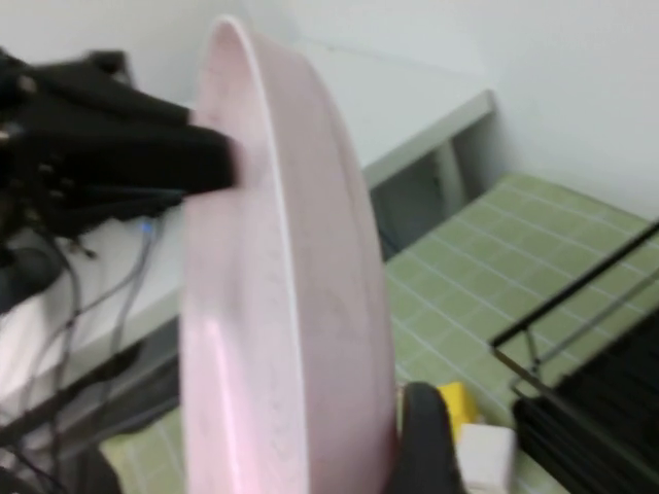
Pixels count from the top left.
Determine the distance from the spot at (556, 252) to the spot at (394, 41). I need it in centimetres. 50.0 cm
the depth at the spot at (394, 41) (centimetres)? 101.6 cm
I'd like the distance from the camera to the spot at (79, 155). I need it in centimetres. 21.3 cm
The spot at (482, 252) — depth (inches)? 28.7 in
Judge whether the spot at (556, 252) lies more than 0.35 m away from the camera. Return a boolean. true
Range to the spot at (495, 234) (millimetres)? 744 mm
